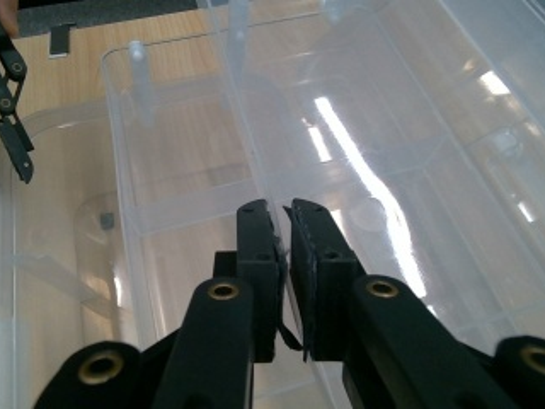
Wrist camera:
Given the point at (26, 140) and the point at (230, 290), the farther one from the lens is the point at (26, 140).
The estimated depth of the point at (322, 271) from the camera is 3 in.
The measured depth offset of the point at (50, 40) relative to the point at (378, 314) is 13 in.
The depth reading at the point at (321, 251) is 3 in.
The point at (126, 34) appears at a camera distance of 17 in.
